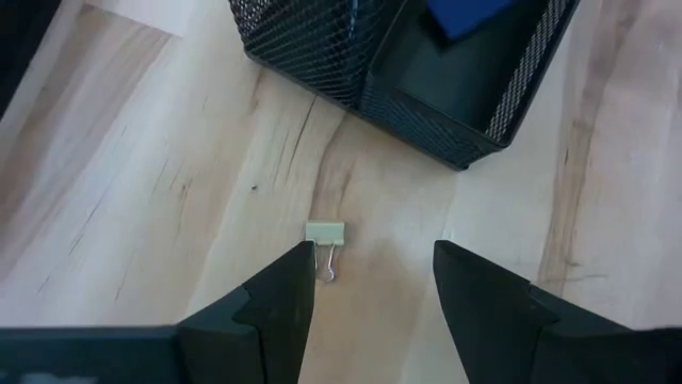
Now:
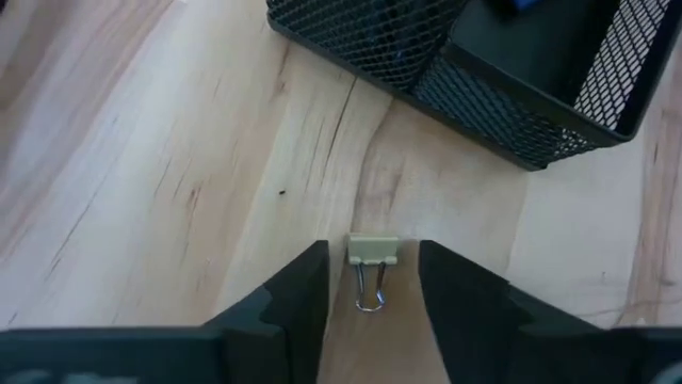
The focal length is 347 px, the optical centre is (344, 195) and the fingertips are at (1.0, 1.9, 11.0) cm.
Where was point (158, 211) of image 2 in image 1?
[156, 201]
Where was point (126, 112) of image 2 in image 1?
[133, 123]
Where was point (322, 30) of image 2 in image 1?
[286, 60]
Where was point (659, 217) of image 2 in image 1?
[567, 209]
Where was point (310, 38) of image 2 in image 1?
[277, 66]
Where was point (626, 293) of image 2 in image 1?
[537, 272]
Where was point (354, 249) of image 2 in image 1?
[310, 233]
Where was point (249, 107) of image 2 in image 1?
[230, 119]
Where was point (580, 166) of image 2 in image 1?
[500, 166]
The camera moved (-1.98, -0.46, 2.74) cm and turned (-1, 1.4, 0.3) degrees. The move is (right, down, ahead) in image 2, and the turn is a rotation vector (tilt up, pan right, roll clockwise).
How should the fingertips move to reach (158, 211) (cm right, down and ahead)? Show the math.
Match in image 1: (156, 201)
Lens distortion: small
With the camera's turn undone = (156, 201) rotated by (1, -1.4, -0.3) degrees = (145, 196)
Disparity in y = 196 - 211 = -15 px
Pixels from centre = 196 - 195 = 1 px
Depth = (focal length * move down - pixels from centre * move ahead) / disparity = (347 * (-0.46) - 1 * 2.74) / (-15) = (-159.62 - 2.74) / (-15) = -162.36 / (-15) = 10.8 cm
Right of the camera = (x - centre x) * depth / focal length = (158 - 344) * 10.8 / 347 = -5.8 cm
Down from the camera = (y - centre y) * depth / focal length = (211 - 195) * 10.8 / 347 = 0.5 cm
Offset = (right, down, depth) - fingertips = (-5.8, 0.5, 10.8) - (1.0, 1.9, 11.0) = (-6.8, -1.4, -0.2) cm
Would closing now pinch that exact spot? no
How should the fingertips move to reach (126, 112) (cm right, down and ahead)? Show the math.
Match in image 1: (133, 123)
Lens distortion: small
With the camera's turn undone = (133, 123) rotated by (1, -1.4, -0.3) degrees = (120, 117)
Disparity in x = 120 - 126 = -6 px, too small to triangulate
Depth: about 11.4 cm
Right of the camera: about -7.3 cm
Down from the camera: about -2.8 cm
Offset = (right, down, depth) - fingertips = (-7.3, -2.8, 11.4) - (1.0, 1.9, 11.0) = (-8.3, -4.7, 0.4) cm
Would closing now pinch that exact spot? no
